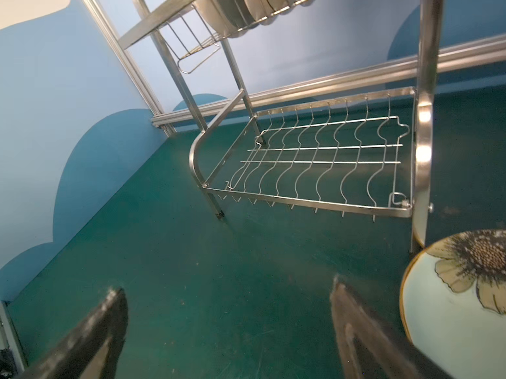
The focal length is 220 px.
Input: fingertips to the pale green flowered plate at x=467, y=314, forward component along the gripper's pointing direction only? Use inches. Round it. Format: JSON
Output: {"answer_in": 3}
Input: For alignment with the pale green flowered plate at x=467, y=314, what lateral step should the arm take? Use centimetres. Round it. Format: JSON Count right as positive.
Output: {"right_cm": 23}
